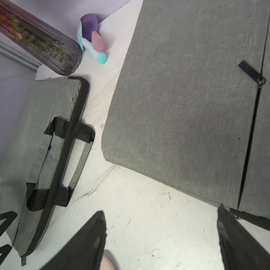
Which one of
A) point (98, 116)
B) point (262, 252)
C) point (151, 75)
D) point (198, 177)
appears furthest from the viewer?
point (98, 116)

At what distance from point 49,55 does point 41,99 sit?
11.8 cm

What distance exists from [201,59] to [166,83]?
0.182 feet

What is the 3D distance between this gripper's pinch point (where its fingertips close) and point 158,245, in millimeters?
153

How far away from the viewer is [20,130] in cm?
52.3

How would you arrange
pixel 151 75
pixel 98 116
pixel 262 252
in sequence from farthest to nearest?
pixel 98 116 → pixel 151 75 → pixel 262 252

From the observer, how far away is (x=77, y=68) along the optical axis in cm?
49.8

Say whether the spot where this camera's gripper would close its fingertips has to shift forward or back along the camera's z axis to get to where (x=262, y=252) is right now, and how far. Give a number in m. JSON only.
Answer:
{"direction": "back", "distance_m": 0.039}

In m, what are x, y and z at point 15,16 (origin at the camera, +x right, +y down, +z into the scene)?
(-0.259, -0.243, 0.378)

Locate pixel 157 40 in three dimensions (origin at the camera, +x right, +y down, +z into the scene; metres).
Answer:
(0.039, -0.146, 0.245)

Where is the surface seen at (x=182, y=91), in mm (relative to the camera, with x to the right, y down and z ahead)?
(66, -56, 199)

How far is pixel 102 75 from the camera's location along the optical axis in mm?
401

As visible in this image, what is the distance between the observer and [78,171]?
0.360m

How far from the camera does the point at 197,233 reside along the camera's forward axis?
0.184 meters

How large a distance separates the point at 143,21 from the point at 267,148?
286mm

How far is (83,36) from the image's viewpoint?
1.510 ft

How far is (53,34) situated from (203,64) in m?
0.416

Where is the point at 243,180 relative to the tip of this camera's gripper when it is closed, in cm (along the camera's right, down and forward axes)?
(9.5, -0.6, 4.5)

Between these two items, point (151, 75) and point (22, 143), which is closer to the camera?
point (151, 75)

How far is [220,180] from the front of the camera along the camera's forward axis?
15.3cm

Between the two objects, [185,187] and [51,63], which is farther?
[51,63]

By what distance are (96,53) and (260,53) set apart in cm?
35.6

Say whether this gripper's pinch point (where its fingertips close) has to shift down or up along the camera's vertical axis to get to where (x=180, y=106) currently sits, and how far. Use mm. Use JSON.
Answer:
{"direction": "up", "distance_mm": 85}

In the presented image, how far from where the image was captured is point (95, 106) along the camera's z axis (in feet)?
1.262

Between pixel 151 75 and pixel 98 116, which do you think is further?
pixel 98 116

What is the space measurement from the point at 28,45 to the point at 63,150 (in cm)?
26.0

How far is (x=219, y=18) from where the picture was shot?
18.2 cm
